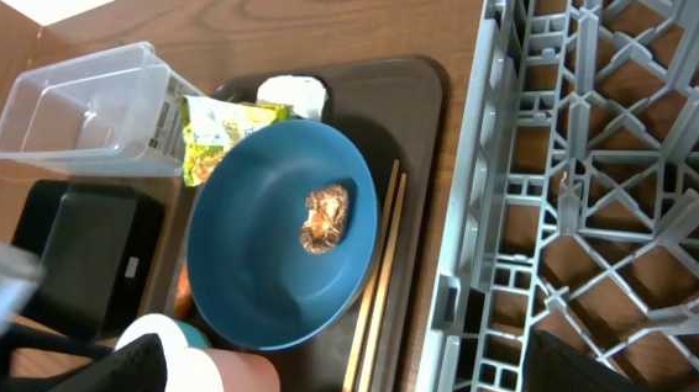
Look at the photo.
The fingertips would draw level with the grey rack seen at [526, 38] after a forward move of 10.8 inches.
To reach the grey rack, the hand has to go right.
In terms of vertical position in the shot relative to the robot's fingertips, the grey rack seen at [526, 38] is further up.
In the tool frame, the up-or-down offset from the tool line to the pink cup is 6.1 inches down.
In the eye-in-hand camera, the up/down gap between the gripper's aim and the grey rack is 2.8 inches up.
